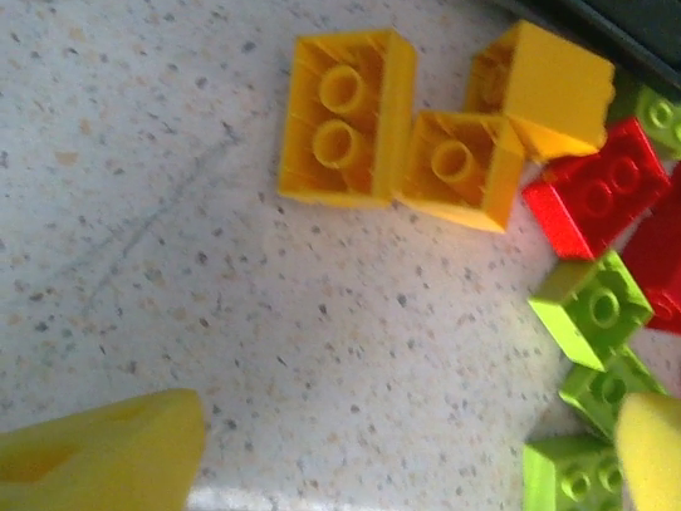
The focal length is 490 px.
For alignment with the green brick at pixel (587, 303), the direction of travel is right.
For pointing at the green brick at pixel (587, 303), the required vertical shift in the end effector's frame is down.
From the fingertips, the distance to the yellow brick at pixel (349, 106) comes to 84 mm.
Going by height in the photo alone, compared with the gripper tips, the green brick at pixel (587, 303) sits higher.
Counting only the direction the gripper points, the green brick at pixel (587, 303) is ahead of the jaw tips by 80 mm.
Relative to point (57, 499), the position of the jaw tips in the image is higher.
